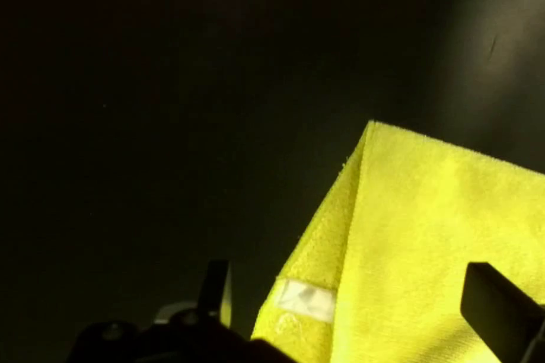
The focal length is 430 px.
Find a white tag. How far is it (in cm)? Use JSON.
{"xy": [307, 299], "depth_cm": 26.9}
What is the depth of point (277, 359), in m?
0.092
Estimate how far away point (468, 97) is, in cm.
25.5
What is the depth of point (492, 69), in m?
0.253
